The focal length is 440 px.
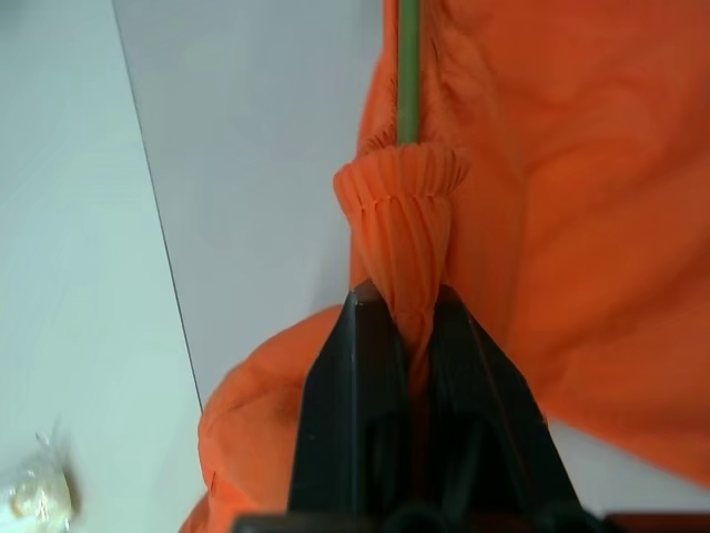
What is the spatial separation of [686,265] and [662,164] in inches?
2.07

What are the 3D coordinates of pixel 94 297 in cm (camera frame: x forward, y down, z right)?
(38.4, 2.7, -22.9)

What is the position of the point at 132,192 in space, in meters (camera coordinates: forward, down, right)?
(0.393, -0.067, -0.200)

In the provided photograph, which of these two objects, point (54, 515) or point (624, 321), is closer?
point (624, 321)

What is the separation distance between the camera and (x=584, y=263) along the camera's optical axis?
21.8cm

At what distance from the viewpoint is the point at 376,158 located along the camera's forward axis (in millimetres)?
73

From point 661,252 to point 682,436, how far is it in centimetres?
8.3

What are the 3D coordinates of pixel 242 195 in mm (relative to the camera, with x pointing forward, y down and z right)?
(343, -55, -87)

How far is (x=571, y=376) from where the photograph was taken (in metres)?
0.204

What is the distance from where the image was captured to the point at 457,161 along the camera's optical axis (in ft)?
0.255

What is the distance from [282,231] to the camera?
0.321 m

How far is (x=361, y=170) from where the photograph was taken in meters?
0.074

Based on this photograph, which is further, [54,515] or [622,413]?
[54,515]

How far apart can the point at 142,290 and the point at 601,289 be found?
33.4 centimetres

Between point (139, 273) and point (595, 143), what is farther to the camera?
point (139, 273)

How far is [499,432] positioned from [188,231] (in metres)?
0.342

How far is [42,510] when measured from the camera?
0.332 m

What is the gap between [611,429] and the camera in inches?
7.71

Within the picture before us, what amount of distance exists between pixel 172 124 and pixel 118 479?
0.298 m

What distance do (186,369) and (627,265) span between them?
0.296 m

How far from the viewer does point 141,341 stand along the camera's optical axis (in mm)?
354
